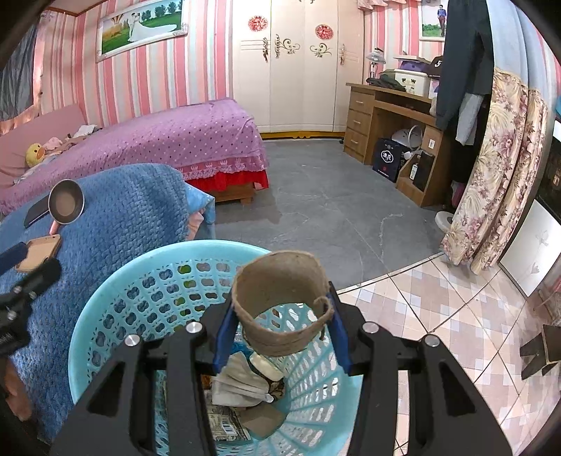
Find the real distance, not the image one, between the spot at <273, 108> and the spot at <405, 67>. I need it in m. Tell me briefly. Answer: Close to 1.462 m.
Say the depth of the blue basket seen at <116, 298>. I need it in m. Tell me briefly. If something is missing from the image, reply 'null'. Answer: Estimated at 0.167 m.
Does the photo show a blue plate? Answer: no
